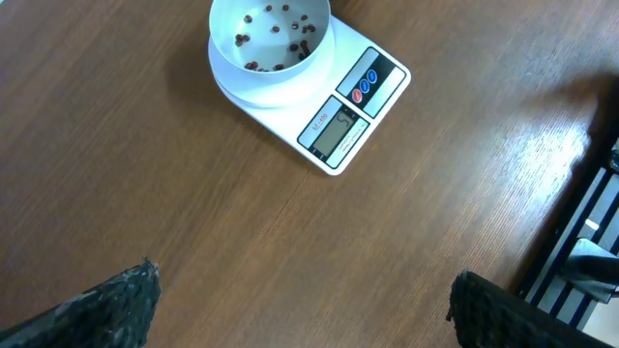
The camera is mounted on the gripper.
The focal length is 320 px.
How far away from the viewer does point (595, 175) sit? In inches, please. Approx. 13.1 inches.
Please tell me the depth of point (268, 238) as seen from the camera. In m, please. Approx. 0.358 meters.
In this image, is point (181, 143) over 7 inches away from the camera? Yes.
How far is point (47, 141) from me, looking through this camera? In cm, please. Approx. 39.3 centimeters.
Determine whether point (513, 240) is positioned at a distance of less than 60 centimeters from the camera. Yes.
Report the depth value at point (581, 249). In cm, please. Approx. 31.3 centimeters.
